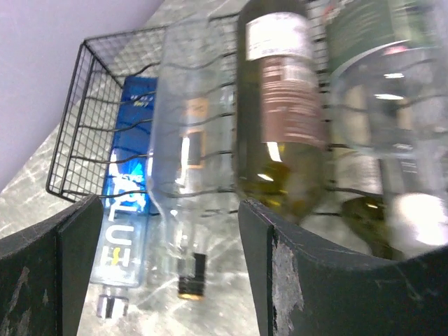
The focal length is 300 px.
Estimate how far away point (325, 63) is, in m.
0.253
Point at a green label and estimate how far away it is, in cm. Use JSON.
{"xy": [369, 24], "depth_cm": 22.0}
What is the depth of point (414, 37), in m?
0.202
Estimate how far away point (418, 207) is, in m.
0.192
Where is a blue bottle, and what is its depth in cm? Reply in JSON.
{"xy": [120, 260], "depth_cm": 33.6}
